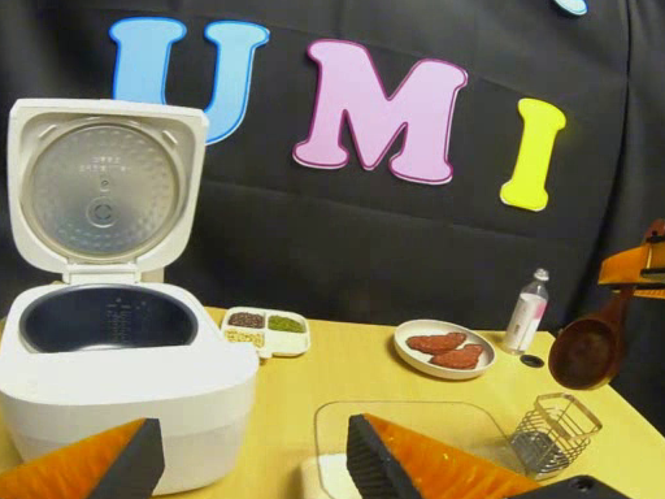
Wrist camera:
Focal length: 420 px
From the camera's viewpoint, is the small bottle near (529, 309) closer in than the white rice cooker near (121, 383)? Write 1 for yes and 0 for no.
0
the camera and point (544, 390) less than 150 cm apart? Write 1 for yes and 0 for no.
1
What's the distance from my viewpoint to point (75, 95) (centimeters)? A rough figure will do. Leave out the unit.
69
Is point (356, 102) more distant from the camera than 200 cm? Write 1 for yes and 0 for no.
0
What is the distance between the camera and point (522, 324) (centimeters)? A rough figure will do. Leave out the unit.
78
